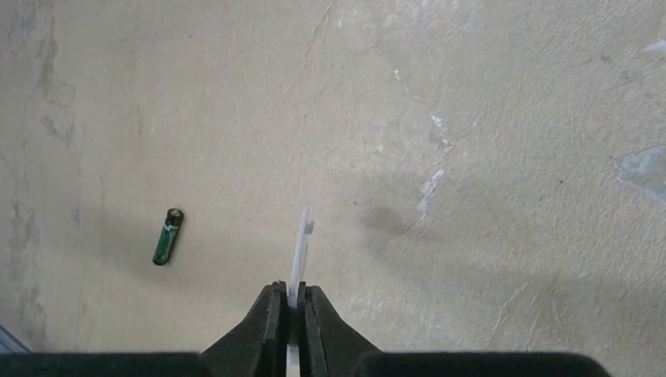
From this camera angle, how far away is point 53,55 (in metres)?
0.394

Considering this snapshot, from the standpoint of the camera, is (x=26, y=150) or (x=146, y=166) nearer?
(x=146, y=166)

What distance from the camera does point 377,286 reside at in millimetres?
206

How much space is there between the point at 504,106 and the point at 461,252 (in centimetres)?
5.8

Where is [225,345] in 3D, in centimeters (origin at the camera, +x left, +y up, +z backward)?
(2.1, -3.0, -8.4)

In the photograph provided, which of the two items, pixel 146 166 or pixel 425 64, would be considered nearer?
pixel 425 64

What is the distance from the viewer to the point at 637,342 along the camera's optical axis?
0.150 meters

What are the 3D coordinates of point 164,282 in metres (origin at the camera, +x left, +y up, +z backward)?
(0.121, -0.067, -0.309)

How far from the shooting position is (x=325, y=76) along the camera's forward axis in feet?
0.711

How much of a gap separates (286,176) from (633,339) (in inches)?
6.27

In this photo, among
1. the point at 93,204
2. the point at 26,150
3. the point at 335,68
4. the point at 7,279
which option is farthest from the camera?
the point at 7,279

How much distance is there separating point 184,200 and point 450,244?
180 millimetres

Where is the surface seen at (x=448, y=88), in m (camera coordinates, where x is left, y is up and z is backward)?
(-0.045, 0.040, -0.182)

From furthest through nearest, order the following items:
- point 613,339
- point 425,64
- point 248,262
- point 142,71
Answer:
point 142,71 > point 248,262 > point 425,64 > point 613,339

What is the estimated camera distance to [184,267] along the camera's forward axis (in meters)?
0.294

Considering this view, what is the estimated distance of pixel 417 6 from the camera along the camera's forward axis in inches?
7.40

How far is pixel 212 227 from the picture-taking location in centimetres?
27.3

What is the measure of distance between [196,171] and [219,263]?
0.060 metres

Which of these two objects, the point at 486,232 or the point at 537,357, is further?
the point at 486,232

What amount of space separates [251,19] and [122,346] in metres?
0.281

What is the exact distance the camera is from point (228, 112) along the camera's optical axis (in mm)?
258

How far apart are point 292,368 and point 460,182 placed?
111 millimetres

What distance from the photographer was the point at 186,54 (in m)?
0.278
